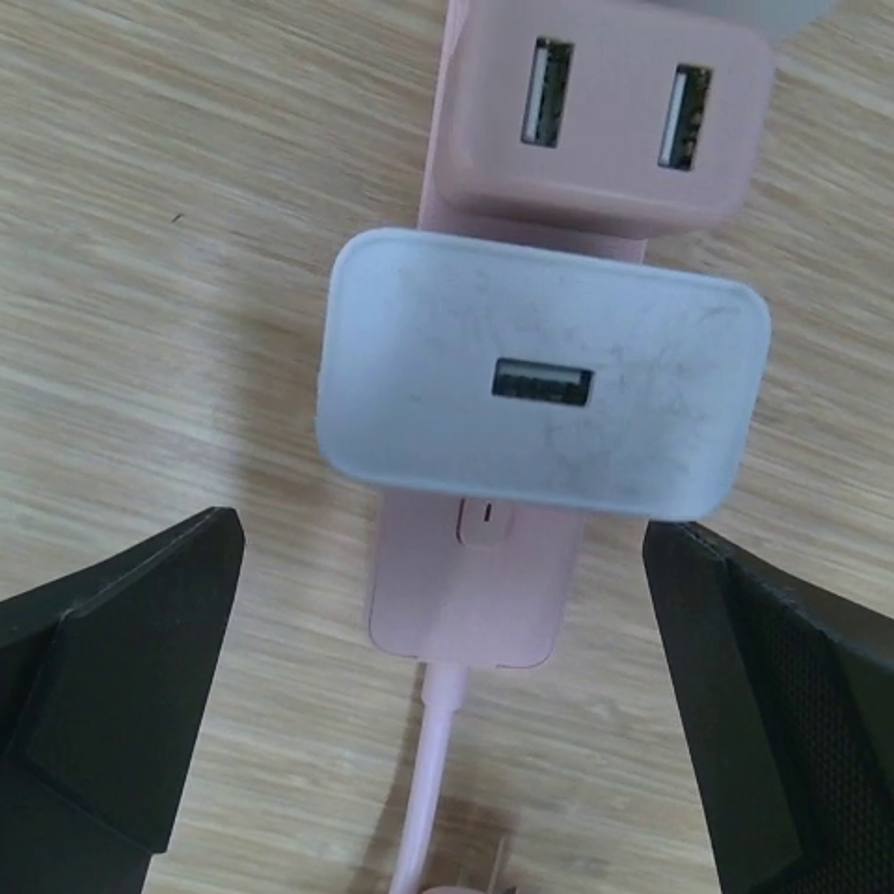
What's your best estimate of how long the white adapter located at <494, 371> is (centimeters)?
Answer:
5.3 cm
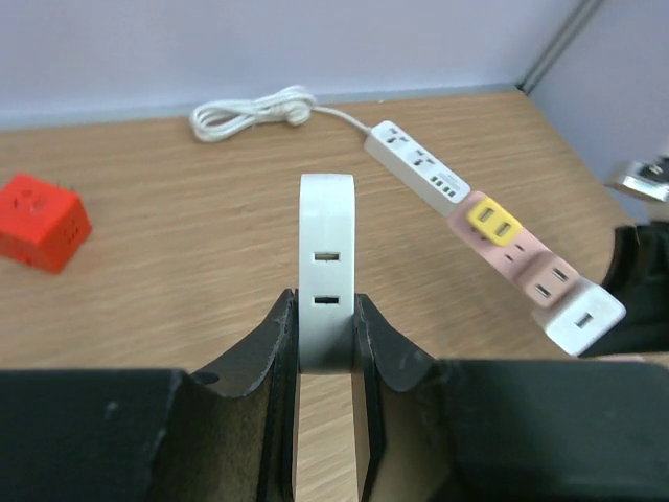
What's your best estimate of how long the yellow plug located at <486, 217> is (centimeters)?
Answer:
3.9 cm
